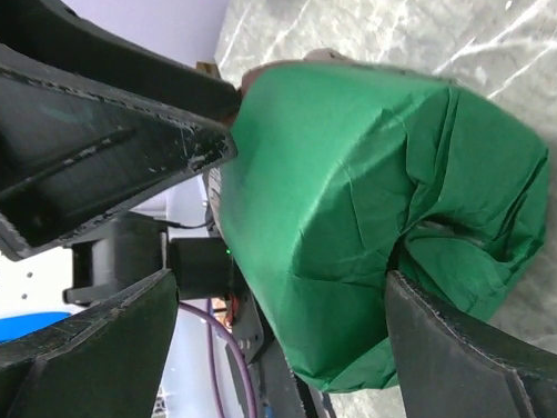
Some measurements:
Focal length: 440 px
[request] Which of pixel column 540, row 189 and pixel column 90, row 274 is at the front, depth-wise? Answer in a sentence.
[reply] Checking pixel column 540, row 189 against pixel column 90, row 274, the one with less depth is pixel column 540, row 189.
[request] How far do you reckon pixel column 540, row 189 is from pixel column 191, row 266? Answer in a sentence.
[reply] The distance separating pixel column 540, row 189 and pixel column 191, row 266 is roughly 320 mm.
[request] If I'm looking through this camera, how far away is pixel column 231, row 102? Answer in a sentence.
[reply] The estimated depth of pixel column 231, row 102 from the camera is 209 mm.
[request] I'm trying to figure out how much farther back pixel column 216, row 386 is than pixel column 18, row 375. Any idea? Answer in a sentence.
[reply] Measured from the camera, pixel column 216, row 386 sits behind pixel column 18, row 375 by 437 mm.
